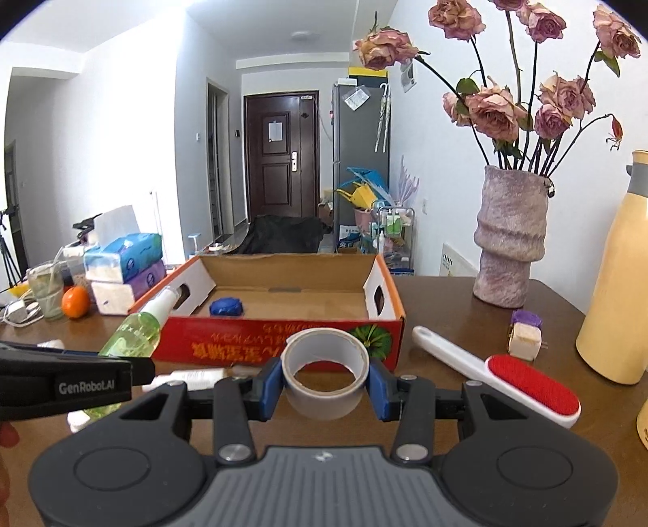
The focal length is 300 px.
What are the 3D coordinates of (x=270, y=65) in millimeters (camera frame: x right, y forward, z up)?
(-840, 3600, 3459)

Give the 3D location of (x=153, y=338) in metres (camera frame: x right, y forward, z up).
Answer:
(-0.125, 0.191, -0.033)

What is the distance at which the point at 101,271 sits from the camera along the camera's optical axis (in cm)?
41.4

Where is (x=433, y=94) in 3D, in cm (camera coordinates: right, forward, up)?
(62.6, 139.7, 115.2)

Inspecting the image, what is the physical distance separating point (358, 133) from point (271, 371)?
10.007 feet

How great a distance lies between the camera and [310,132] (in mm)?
4204

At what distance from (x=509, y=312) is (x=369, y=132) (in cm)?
274.3

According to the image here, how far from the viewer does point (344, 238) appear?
288.3 centimetres

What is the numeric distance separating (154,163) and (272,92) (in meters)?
2.596

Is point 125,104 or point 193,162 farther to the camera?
point 193,162

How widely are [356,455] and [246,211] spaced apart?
5.011m

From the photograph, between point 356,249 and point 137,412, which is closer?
point 137,412

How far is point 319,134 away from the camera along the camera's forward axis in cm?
421.4

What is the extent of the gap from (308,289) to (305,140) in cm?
441.2

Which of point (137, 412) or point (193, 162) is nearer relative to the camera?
point (137, 412)

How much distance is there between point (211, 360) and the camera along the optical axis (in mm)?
337

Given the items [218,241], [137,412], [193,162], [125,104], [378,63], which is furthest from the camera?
[218,241]

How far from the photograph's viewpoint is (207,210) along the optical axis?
10.779 ft

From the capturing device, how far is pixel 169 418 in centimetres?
6.5

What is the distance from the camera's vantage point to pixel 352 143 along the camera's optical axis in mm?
2736

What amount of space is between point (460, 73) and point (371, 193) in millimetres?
1514

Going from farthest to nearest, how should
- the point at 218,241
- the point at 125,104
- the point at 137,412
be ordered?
the point at 218,241 → the point at 125,104 → the point at 137,412

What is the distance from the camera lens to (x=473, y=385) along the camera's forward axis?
0.278 ft
